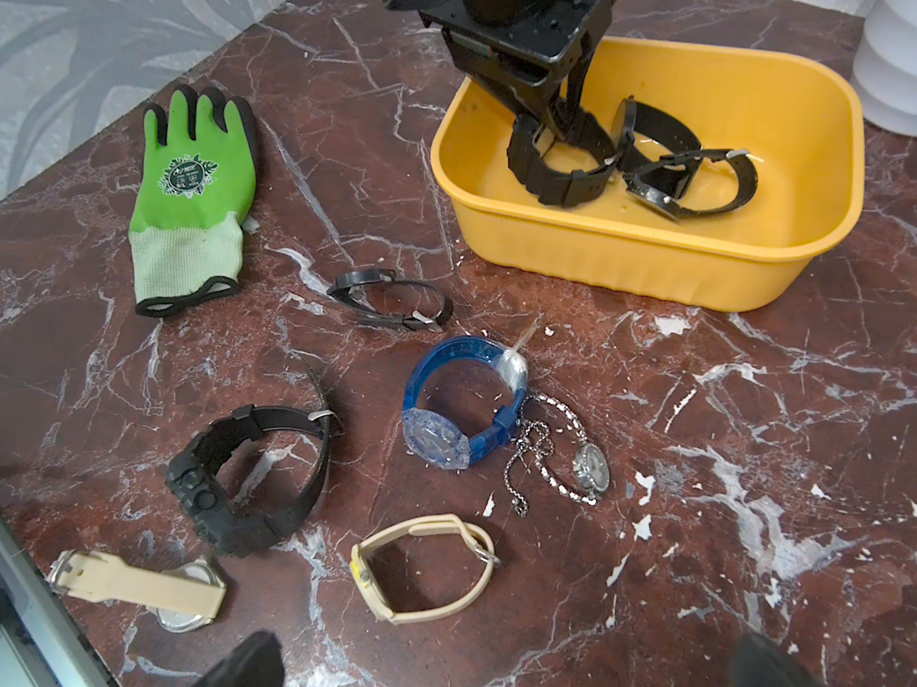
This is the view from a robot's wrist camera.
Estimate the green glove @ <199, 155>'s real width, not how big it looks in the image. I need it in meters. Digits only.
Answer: 0.090
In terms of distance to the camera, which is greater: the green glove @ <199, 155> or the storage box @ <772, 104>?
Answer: green glove
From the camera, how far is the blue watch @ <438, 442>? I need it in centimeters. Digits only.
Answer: 24.0
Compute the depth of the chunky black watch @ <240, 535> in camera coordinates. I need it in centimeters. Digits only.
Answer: 22.6
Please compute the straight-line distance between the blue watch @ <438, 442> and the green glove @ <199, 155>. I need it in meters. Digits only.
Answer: 0.335
